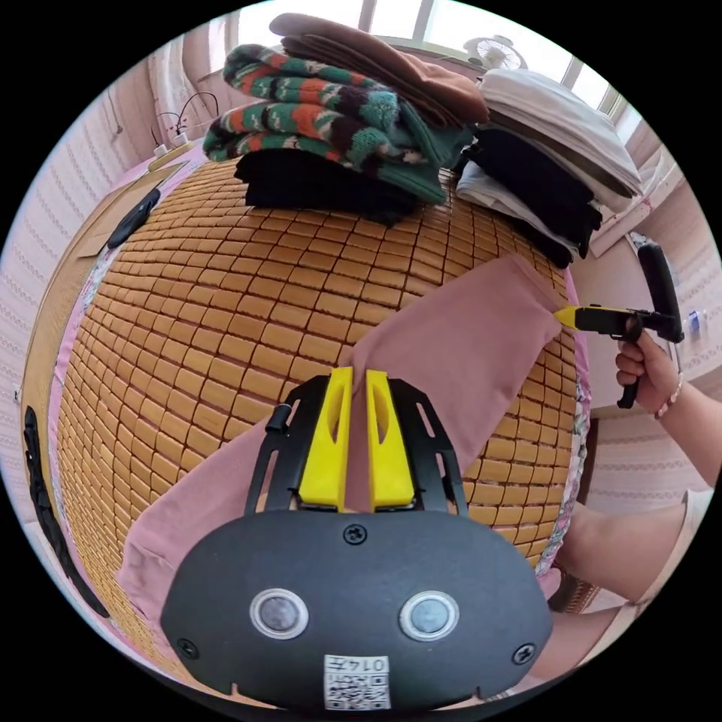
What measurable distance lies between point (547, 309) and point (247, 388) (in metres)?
0.387

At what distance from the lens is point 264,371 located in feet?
0.613

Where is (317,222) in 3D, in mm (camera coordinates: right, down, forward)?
(-61, -191, 239)

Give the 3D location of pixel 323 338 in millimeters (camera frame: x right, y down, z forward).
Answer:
(-39, -28, 200)

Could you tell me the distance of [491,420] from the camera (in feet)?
0.619

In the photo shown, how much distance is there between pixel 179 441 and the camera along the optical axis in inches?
6.25

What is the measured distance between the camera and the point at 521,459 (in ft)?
0.608

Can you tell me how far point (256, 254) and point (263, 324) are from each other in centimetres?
10.3

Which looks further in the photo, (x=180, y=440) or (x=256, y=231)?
(x=256, y=231)

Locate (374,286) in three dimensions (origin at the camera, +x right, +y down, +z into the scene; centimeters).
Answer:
(1.2, -8.7, 21.9)

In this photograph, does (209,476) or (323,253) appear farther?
(323,253)

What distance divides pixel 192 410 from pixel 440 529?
22.8cm

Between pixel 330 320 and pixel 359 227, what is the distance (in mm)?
144

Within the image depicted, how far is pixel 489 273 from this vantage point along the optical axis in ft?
0.764

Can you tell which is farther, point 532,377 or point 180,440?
point 532,377

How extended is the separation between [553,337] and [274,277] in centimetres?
36.1

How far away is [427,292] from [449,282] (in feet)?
0.104

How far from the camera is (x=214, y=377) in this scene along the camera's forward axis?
180 mm

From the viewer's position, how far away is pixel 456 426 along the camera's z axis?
185mm

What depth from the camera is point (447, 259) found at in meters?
0.241

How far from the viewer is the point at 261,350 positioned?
0.629ft
